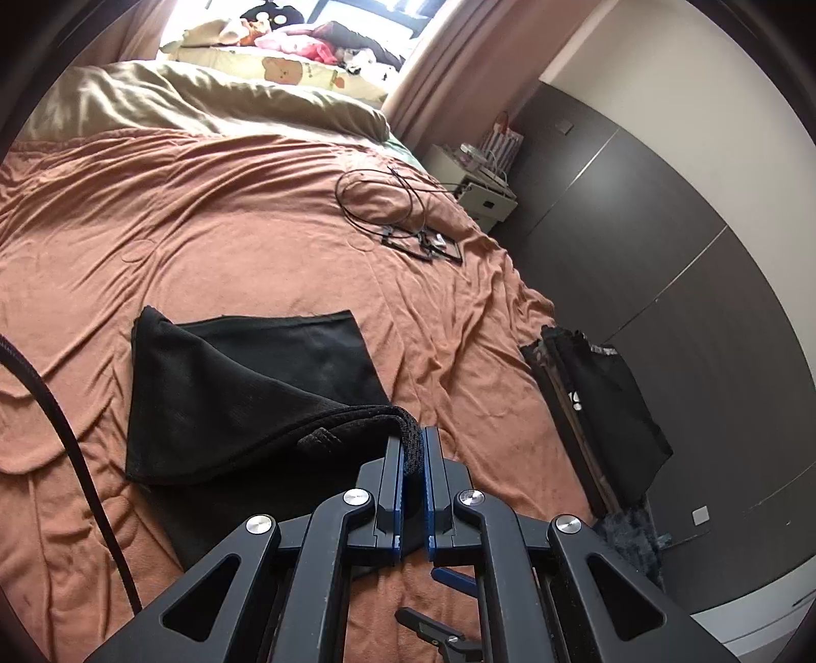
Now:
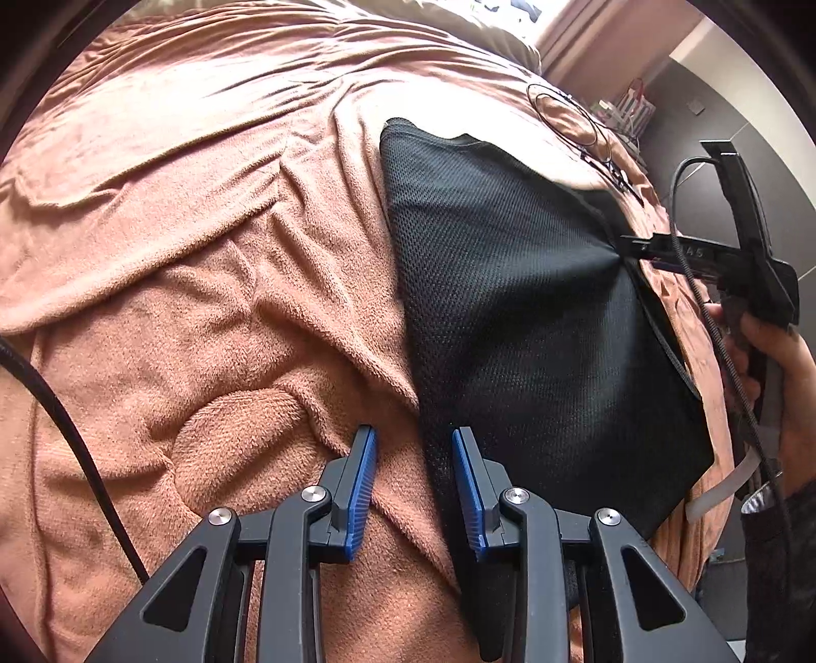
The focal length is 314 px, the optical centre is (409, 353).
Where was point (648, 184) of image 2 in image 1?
[478, 234]
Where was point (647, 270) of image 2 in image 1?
[415, 352]
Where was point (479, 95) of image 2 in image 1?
[278, 214]
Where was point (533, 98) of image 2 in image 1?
[340, 192]
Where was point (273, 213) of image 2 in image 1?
[111, 408]
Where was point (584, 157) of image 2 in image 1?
[386, 239]
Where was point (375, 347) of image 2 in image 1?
hidden
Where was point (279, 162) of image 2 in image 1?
[112, 365]
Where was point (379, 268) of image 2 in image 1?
hidden
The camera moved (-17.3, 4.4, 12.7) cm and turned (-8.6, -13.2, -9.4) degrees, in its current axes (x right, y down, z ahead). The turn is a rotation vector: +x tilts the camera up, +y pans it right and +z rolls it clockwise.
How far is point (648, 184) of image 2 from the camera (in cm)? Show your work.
Same point in image 1: (478, 234)
Lens distortion: too large to triangulate
Depth by eye ≈ 48.6 cm
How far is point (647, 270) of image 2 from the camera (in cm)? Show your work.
Same point in image 1: (415, 352)
Lens distortion: too large to triangulate
Depth by eye ≈ 28.3 cm
